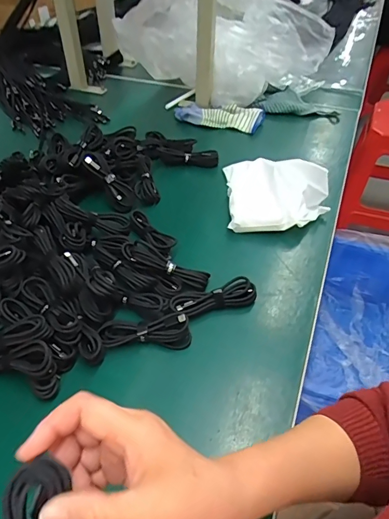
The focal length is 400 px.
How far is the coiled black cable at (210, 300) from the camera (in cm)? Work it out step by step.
Edge pixels: (175, 312), (255, 286)
True size: about 10.9 cm
Size in pixels = sqrt((255 - 175)^2 + (312 - 286)^2) = 84 px
Distance = focal length * true size / size in pixels = 400 * 10.9 / 84 = 51.9 cm
